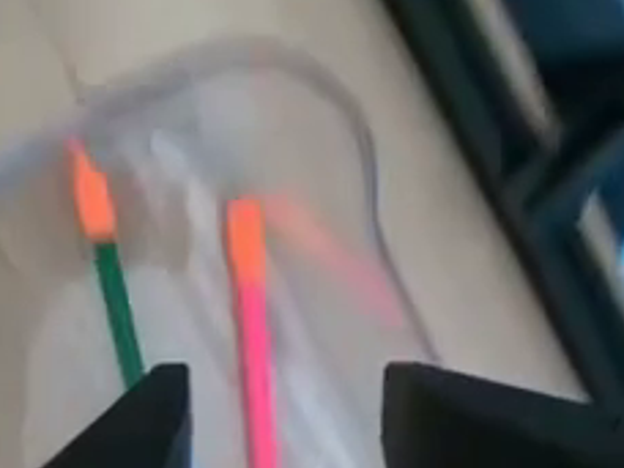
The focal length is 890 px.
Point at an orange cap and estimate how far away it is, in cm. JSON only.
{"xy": [244, 239], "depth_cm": 29.7}
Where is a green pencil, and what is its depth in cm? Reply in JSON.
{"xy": [88, 179], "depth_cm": 28.4}
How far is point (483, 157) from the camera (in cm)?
30.1
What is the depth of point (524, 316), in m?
0.321
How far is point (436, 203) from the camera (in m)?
0.309
